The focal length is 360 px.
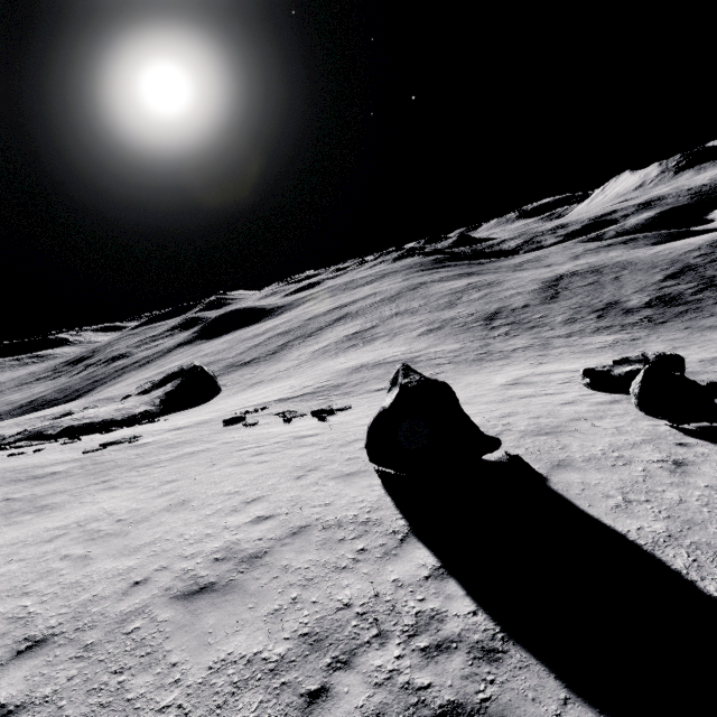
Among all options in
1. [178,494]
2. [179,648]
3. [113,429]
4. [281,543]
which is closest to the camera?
[179,648]

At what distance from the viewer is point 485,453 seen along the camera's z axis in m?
8.18

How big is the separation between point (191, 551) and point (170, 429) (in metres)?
17.0

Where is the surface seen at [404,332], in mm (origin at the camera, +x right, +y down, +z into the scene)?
(6294, -3564, 48531)

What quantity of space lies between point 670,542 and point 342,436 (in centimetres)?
927

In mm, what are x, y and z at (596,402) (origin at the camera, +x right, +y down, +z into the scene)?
(8840, 1643, 13312)

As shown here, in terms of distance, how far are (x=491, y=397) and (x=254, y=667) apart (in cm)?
1444

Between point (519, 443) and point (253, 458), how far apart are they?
27.0 ft

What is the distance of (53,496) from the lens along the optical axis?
38.5 ft

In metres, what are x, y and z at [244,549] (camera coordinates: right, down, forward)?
(-2.13, 3.57, 6.71)

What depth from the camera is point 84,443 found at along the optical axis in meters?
21.9

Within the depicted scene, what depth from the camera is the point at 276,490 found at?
29.6ft

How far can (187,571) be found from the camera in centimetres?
635

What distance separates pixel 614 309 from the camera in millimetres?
34875

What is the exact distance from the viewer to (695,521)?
5.59 meters

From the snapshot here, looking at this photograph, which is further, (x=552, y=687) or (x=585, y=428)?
(x=585, y=428)

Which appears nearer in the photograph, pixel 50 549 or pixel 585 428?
pixel 50 549

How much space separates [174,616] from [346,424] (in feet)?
32.9

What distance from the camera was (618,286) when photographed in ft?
136

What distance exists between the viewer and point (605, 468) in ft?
24.6

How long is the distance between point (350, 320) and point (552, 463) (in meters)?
66.6

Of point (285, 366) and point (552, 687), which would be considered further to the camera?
point (285, 366)

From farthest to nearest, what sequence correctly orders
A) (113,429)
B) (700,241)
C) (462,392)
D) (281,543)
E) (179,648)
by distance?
(700,241) > (113,429) > (462,392) > (281,543) > (179,648)
